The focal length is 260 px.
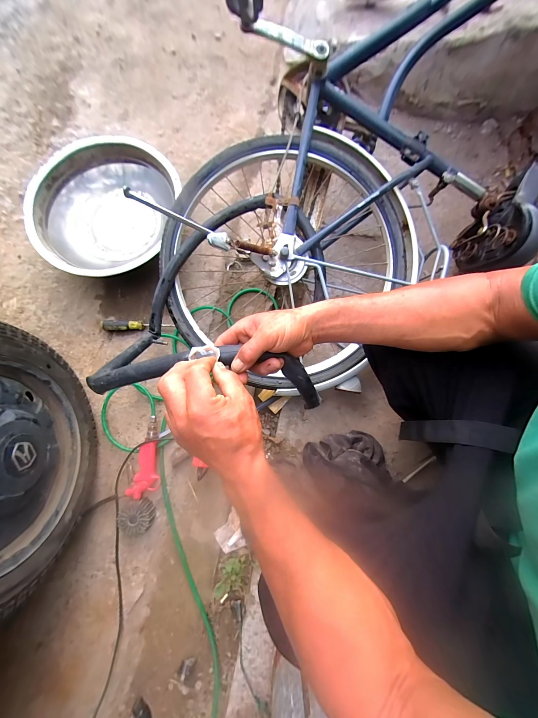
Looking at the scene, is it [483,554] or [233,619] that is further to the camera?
[233,619]

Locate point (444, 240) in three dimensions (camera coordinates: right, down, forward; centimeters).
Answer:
(50.2, -33.9, 75.6)

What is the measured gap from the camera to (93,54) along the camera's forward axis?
0.871 metres

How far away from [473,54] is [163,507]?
4.709 feet

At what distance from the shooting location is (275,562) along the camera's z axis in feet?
0.796

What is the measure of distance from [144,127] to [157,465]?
98.0 cm

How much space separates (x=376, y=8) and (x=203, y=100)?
0.574 metres

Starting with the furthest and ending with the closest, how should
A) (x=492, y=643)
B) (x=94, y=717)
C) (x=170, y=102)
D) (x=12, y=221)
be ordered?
(x=170, y=102), (x=12, y=221), (x=94, y=717), (x=492, y=643)

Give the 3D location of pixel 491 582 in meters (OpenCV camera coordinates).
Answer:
(0.239, 0.240, 0.284)

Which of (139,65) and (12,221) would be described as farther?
(139,65)

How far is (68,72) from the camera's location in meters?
0.864

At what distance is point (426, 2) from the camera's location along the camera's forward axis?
0.573 m

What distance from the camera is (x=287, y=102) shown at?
0.633m

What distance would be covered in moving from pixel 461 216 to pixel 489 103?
34.5 cm

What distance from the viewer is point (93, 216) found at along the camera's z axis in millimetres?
707

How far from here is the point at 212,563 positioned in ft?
1.995

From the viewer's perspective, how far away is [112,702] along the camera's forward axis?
1.827ft

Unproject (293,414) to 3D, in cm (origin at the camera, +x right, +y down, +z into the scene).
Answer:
(6.1, 13.7, 65.8)

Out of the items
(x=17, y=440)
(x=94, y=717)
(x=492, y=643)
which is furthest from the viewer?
(x=94, y=717)

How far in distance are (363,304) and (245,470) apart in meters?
0.244

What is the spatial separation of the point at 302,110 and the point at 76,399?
34.04 inches

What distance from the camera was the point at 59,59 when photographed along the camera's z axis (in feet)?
2.861

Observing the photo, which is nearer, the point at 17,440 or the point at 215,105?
the point at 17,440
